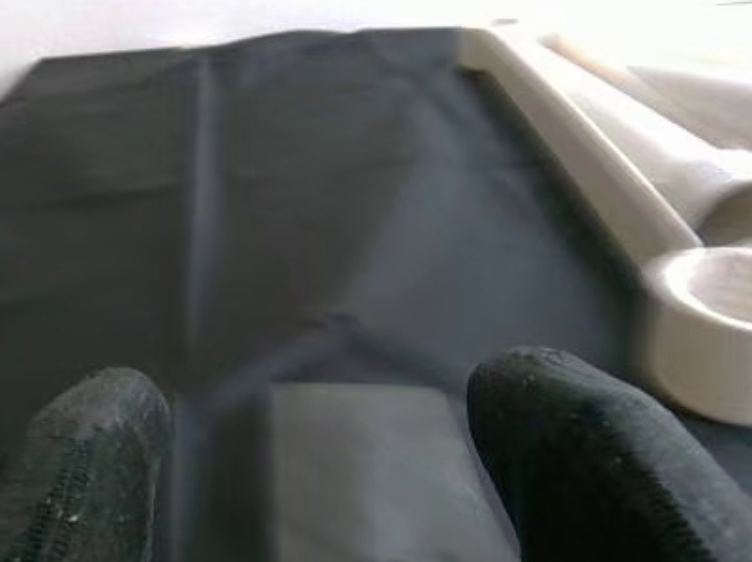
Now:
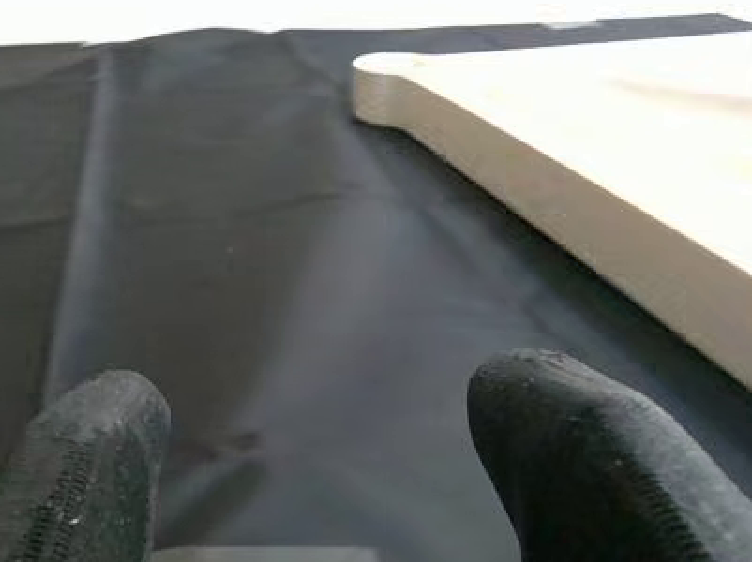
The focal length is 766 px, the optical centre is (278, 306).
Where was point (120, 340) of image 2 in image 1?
[239, 263]
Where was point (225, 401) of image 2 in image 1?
[326, 301]
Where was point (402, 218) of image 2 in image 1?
[468, 174]
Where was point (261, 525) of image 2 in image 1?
[358, 375]
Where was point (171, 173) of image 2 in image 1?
[269, 147]
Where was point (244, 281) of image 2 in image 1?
[336, 223]
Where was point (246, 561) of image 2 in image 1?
[347, 395]
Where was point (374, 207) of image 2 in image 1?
[444, 167]
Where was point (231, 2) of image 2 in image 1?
[313, 7]
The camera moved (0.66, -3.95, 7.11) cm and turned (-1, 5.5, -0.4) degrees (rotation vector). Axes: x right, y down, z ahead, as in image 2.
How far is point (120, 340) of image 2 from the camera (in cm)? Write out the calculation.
Match in image 1: (239, 263)
Lens distortion: small
With the camera's turn undone = (239, 263) rotated by (1, -5.5, 0.4) degrees = (165, 249)
Parallax in y = 249 - 340 = -91 px
Pixels from centre = 249 - 306 = -57 px
Depth = (focal length × move down - pixels from centre × move ahead) / parallax = (766 × (-3.95) - (-57) × 7.11) / (-91) = (-3025.7 - (-405.27)) / (-91) = -2620.43 / (-91) = 28.8 cm
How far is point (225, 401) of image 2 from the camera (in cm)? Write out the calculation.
Match in image 1: (326, 301)
Lens distortion: small
With the camera's turn undone = (326, 301) rotated by (1, -5.5, 0.4) degrees = (252, 288)
Parallax in y = 288 - 401 = -113 px
Pixels from centre = 288 - 306 = -18 px
Depth = (focal length × move down - pixels from centre × move ahead) / parallax = (766 × (-3.95) - (-18) × 7.11) / (-113) = (-3025.7 - (-127.98)) / (-113) = -2897.72 / (-113) = 25.6 cm
